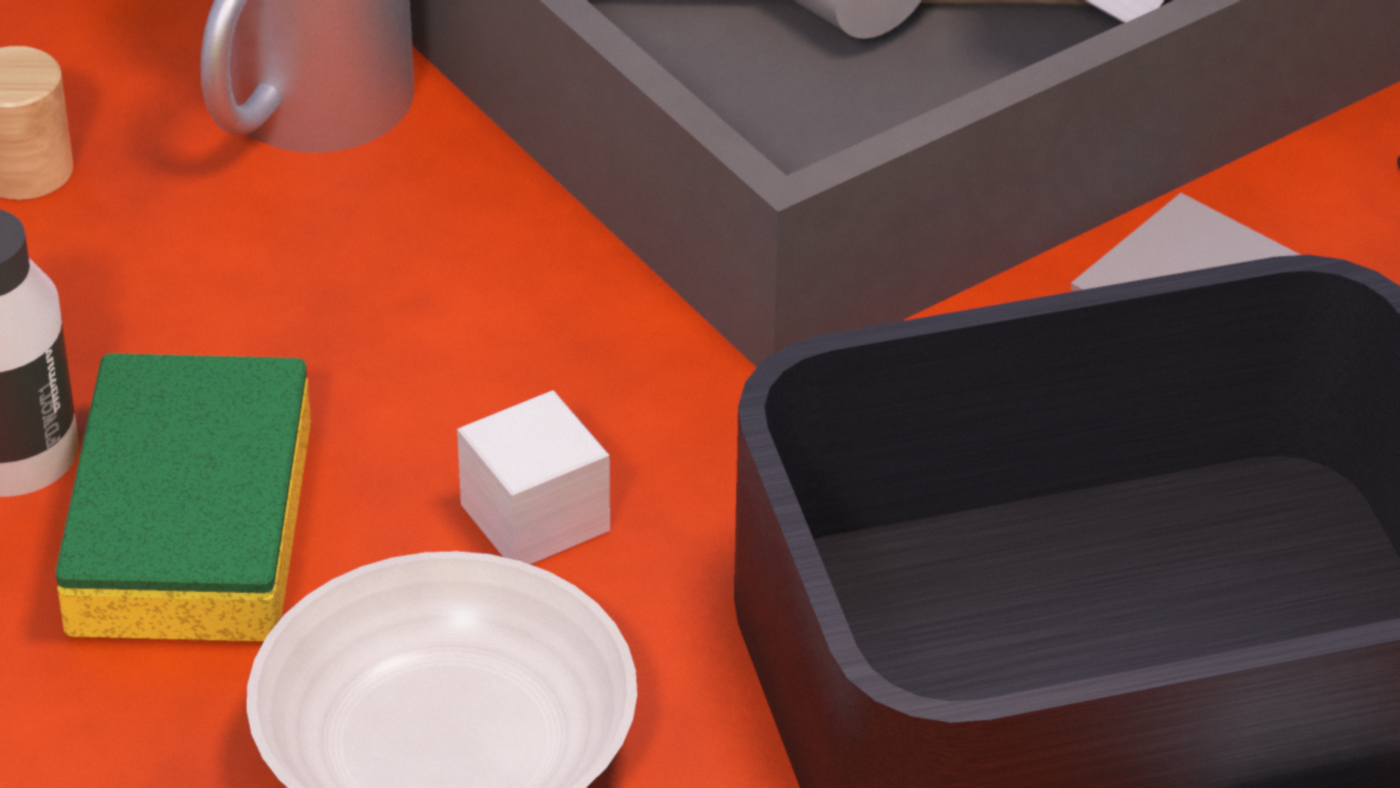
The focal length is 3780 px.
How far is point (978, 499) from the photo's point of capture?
121.9cm

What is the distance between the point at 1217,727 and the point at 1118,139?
29.7 centimetres

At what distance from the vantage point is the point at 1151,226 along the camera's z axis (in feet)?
4.355

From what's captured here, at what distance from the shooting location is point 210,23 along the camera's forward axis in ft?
4.235

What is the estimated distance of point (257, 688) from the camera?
1.129 metres

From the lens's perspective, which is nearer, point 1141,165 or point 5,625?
point 5,625

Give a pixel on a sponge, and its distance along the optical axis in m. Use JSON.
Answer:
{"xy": [185, 498], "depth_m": 1.186}

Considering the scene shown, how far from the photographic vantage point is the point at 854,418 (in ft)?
3.871

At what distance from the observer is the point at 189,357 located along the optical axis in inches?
48.60

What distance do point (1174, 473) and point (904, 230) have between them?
12.2cm

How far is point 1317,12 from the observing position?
133.7cm

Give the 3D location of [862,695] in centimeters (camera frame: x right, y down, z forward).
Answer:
(4.5, 8.4, 105.5)

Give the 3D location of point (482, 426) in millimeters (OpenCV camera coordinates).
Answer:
(-69, 10, 1201)

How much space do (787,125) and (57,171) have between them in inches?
10.29

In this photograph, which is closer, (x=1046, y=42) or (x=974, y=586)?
(x=974, y=586)

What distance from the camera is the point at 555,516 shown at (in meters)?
1.197

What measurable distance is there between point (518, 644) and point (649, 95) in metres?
0.205

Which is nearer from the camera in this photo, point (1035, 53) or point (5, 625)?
point (5, 625)

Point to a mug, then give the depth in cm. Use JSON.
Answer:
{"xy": [308, 70], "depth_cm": 133.3}
